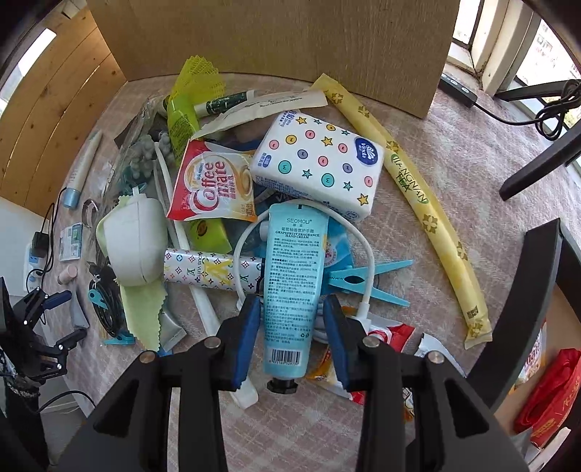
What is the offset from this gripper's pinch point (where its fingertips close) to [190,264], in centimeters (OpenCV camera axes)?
(-6.5, -2.2, 0.2)

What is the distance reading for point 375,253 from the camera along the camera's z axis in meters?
0.139

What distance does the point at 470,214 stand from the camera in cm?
12.8

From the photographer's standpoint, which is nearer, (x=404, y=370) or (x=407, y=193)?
(x=404, y=370)

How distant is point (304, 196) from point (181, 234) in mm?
87

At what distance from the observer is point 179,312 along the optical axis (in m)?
0.162

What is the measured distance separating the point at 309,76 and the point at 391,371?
0.752 ft

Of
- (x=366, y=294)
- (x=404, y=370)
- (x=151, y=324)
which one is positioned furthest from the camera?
(x=151, y=324)

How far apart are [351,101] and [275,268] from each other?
14.3cm

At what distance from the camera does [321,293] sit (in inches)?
5.34

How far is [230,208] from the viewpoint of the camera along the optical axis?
13.7 centimetres

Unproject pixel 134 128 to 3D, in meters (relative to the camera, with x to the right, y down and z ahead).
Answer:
(-0.119, -0.086, 0.122)

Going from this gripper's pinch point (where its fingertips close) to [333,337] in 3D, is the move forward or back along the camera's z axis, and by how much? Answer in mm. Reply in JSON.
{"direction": "back", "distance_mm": 40}

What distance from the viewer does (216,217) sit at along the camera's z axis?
13.4 cm

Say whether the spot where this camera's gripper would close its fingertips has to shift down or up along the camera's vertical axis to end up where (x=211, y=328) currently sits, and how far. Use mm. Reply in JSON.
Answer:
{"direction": "down", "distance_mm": 22}

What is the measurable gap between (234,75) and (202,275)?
8.98 inches

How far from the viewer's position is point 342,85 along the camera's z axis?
16.3 cm

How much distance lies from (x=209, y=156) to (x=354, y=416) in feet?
0.699

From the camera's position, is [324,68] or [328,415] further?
[324,68]

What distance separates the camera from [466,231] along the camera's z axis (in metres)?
0.128

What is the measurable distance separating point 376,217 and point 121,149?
0.683 ft

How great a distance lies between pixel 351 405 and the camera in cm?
12.4

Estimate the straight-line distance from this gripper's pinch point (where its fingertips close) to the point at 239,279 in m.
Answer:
0.036

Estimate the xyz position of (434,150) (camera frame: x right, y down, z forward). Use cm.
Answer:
(11.4, -7.3, 14.1)

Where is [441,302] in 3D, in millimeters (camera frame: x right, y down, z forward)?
(103, 42, 124)

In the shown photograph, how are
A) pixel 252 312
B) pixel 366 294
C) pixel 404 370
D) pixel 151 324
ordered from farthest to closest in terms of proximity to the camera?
pixel 151 324
pixel 366 294
pixel 252 312
pixel 404 370

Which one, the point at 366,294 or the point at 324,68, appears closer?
the point at 366,294
